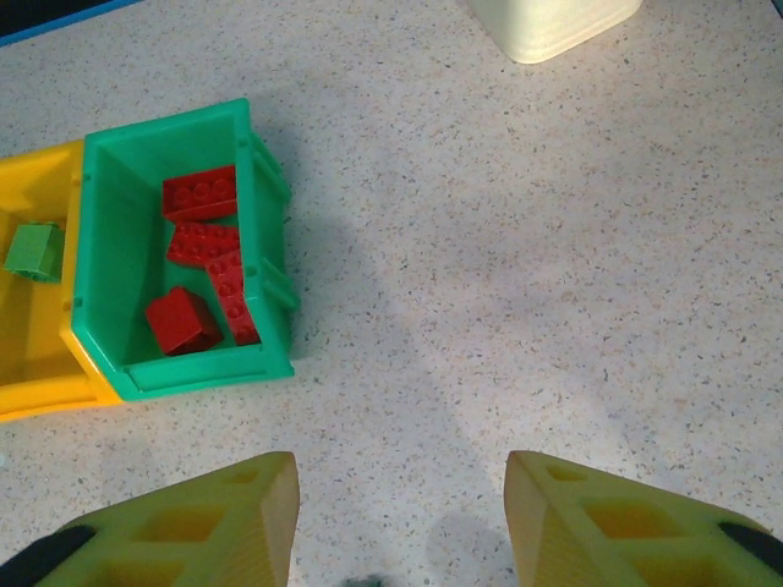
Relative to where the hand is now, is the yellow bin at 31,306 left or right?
left

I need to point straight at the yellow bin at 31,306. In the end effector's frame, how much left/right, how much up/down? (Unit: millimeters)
Move the gripper 298 mm left and 104 mm down.

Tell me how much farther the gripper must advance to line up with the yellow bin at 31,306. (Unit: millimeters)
Approximately 274 mm.

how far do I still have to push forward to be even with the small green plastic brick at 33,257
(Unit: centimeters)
Close to 27.0 cm.

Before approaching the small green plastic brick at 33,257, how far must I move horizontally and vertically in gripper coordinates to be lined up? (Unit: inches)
Shift 10.9 in left and 2.4 in down.

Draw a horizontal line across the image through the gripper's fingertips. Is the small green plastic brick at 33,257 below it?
No.

